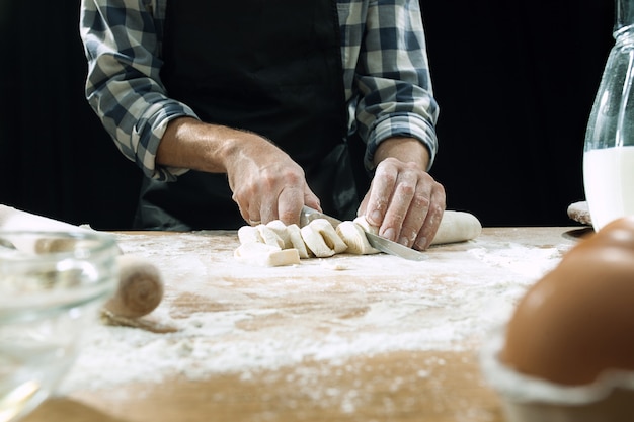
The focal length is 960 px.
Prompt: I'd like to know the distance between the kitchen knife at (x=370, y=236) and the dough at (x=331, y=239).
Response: 0.048 metres or so.

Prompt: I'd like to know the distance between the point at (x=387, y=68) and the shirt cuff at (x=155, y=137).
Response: 0.441 metres or so.

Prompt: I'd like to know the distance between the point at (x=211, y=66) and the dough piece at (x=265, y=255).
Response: 0.554 metres or so.

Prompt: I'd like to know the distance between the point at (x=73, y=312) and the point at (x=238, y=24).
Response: 0.938 metres or so.

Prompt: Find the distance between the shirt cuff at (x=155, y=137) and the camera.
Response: About 1.440 metres.

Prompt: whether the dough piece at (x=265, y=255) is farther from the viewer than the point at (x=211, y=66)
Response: no

